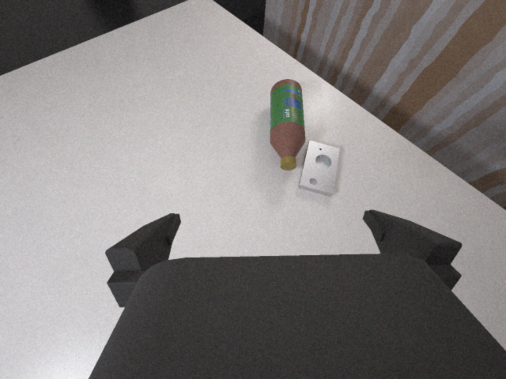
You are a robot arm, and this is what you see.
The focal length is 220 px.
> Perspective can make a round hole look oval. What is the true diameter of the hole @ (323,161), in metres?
0.033 m
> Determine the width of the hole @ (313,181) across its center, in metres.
0.015 m
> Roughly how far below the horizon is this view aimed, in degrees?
66 degrees
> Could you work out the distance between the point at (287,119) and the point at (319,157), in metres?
0.109 m
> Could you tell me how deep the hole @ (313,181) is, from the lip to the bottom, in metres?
0.006 m
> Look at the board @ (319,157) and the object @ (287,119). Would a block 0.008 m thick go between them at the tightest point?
Yes
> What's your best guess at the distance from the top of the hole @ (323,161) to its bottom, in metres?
0.010 m
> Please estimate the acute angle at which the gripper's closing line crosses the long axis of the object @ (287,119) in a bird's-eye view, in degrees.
87 degrees
